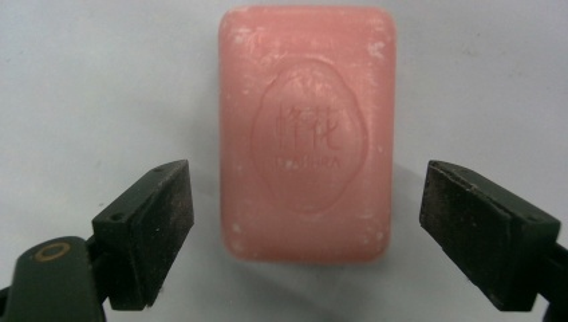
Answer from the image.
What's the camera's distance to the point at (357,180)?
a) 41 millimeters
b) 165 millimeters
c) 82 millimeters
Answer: c) 82 millimeters
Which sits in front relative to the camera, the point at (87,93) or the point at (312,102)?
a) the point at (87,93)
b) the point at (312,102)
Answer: b) the point at (312,102)
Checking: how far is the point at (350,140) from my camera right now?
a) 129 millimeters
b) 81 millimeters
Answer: b) 81 millimeters
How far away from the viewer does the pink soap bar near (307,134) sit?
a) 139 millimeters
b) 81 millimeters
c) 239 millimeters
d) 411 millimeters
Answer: b) 81 millimeters
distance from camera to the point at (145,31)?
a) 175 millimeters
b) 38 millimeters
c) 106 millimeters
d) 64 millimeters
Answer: c) 106 millimeters
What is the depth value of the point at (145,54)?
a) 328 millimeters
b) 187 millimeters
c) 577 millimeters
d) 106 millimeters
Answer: d) 106 millimeters
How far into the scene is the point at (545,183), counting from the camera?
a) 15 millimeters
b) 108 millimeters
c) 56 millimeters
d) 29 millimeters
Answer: b) 108 millimeters
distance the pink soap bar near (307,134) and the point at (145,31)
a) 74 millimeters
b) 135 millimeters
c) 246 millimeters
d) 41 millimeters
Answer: a) 74 millimeters
